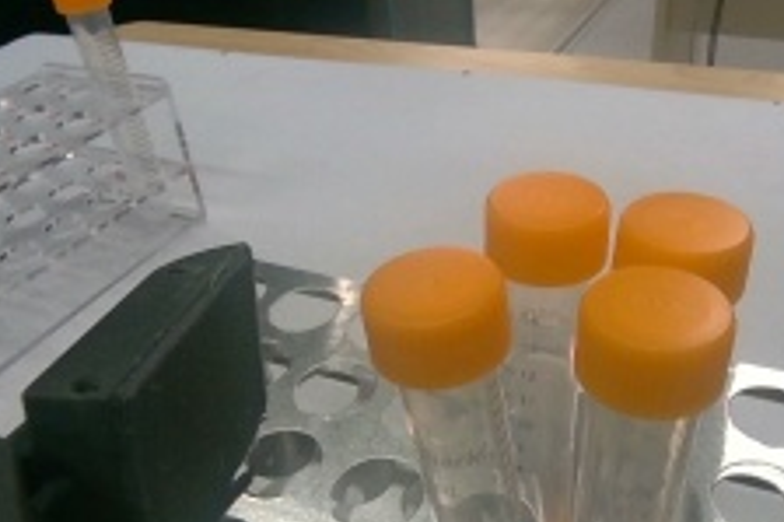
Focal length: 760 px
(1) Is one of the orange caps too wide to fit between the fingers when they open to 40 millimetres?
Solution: Nope.
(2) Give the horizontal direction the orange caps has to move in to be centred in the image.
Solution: left
